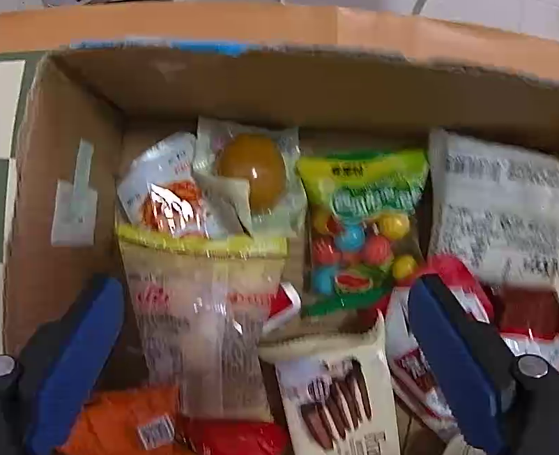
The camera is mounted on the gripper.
### Which is at a greater distance from the camera, point (78, 158) or point (100, 347)?
point (78, 158)

### Which one is less deep in the scene, point (28, 119) or point (75, 325)?
point (75, 325)

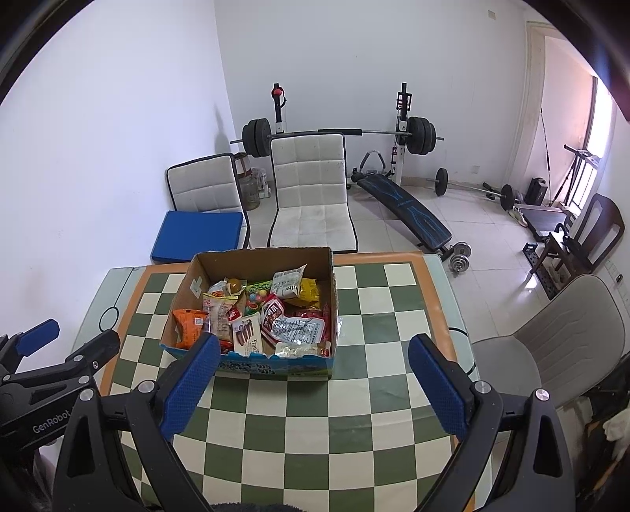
### Which is at a greater distance from the camera, point (512, 228) or point (433, 82)?
point (512, 228)

### Which one is less deep in the scene, point (412, 240) or point (406, 158)?
point (412, 240)

